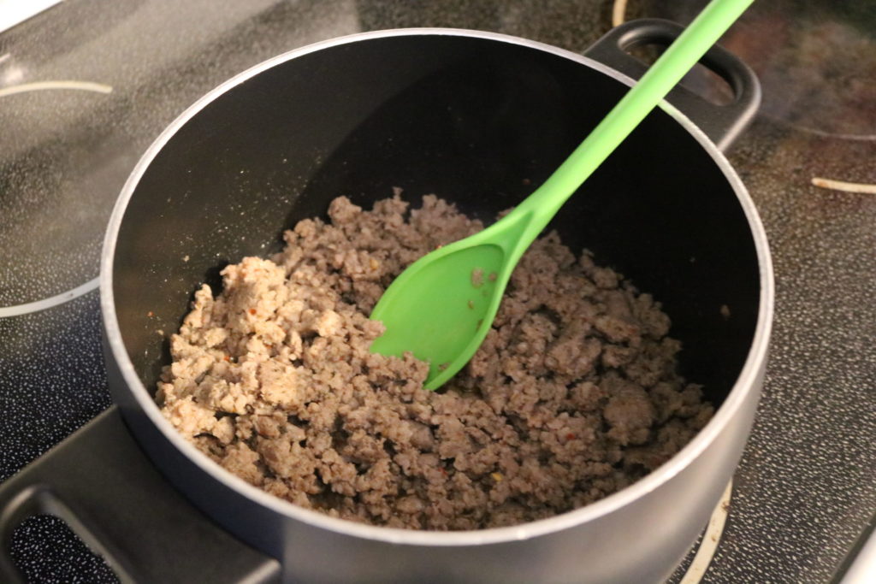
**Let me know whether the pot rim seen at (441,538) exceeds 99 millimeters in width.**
yes

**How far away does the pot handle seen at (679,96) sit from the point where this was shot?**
That's 48.9 centimeters.

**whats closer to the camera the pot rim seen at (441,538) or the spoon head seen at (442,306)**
It's the pot rim.

